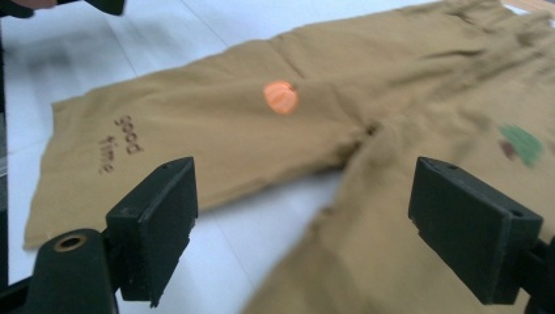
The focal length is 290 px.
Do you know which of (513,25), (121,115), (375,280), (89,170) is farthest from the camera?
(513,25)

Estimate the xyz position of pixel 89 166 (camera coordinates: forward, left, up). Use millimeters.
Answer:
(199, 132, -7)

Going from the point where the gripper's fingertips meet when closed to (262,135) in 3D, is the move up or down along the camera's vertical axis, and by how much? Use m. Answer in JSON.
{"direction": "up", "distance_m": 0.022}

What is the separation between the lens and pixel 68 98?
0.245 metres

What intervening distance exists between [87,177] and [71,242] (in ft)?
0.506

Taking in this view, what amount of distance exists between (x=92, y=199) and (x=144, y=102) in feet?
0.306

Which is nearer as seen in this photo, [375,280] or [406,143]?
[375,280]

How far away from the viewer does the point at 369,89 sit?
0.758 ft

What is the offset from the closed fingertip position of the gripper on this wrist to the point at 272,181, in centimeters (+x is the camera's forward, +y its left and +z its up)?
(7.4, 1.1, -1.0)

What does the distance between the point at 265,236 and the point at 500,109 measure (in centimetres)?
20.7

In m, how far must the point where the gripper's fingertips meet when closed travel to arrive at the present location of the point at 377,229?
0.072

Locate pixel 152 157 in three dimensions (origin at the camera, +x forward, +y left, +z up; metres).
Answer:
(0.202, 0.089, -0.001)

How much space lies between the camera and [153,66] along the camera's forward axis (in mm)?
274

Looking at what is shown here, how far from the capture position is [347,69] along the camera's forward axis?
0.259m

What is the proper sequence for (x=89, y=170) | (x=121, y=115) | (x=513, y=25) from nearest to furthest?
1. (x=89, y=170)
2. (x=121, y=115)
3. (x=513, y=25)

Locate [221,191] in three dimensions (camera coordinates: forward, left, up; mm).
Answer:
(182, 35, -22)

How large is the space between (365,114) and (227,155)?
0.110 metres

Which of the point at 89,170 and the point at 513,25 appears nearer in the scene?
the point at 89,170

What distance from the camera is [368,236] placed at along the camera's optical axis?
0.154 meters

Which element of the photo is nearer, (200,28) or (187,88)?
(187,88)

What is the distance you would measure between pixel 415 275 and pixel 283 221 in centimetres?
7.3

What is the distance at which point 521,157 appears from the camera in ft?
0.621

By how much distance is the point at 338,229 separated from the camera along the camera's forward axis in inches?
6.38

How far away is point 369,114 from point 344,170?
59 millimetres

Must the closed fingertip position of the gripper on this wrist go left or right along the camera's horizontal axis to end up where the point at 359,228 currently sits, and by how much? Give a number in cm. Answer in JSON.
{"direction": "right", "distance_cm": 3.7}

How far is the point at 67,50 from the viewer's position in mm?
294

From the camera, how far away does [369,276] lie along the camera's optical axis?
138mm
